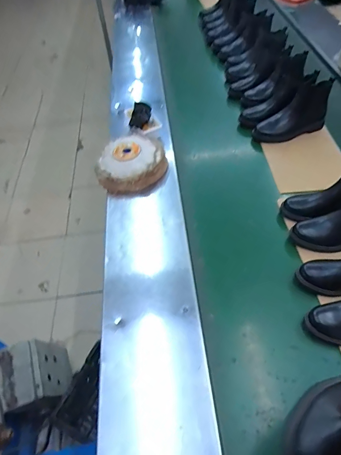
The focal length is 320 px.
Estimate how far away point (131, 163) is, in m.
1.044
